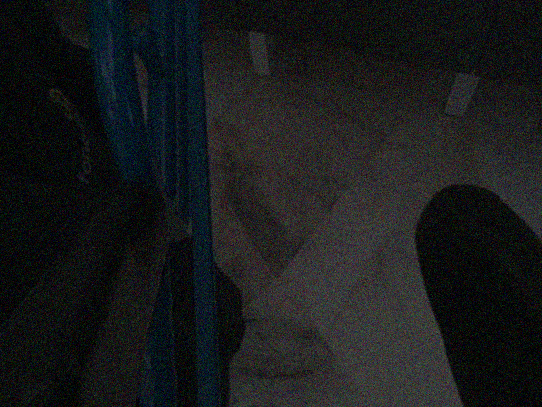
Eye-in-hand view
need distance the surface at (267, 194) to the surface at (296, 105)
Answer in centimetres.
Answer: 20.6
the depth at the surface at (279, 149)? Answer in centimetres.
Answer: 93.9
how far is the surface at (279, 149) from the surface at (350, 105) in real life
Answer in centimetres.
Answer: 16.9
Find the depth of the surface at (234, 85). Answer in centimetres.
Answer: 102.1
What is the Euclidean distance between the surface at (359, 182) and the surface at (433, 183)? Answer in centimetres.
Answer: 12.9
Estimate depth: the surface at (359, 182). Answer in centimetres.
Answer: 89.3
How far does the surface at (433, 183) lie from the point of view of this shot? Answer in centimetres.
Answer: 87.9
